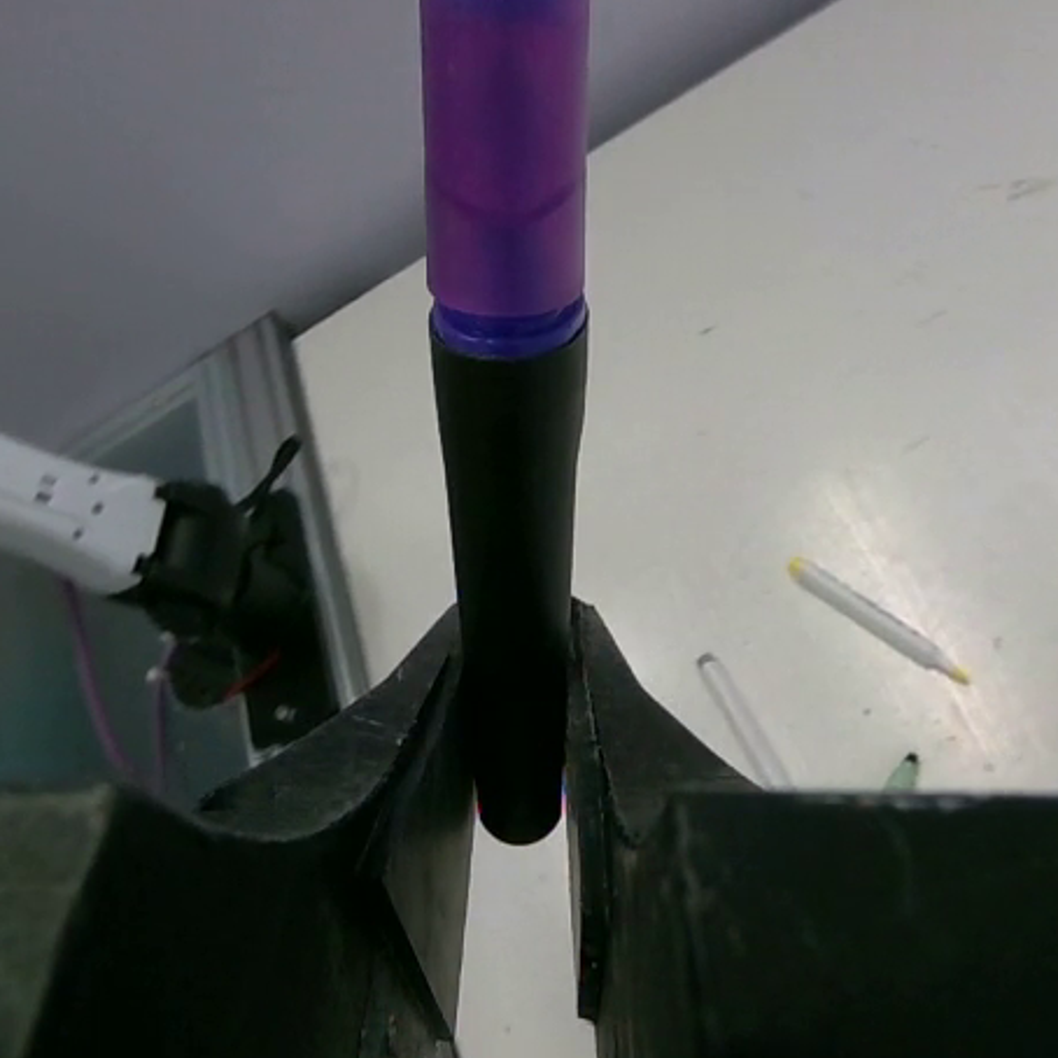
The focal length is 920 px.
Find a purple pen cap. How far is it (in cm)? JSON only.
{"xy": [504, 15], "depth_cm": 7.3}
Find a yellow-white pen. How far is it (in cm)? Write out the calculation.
Pixel: (814, 579)
Endpoints: (791, 564), (967, 681)
Span in pixels = sqrt((967 - 791)^2 + (681 - 564)^2) = 211 px
Physical span: about 11.3 cm
Distance from the camera = focal length * physical span / span in pixels = 920 * 11.3 / 211 = 49.3 cm
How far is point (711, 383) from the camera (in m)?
0.61
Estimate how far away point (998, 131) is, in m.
0.60
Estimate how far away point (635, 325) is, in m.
0.66
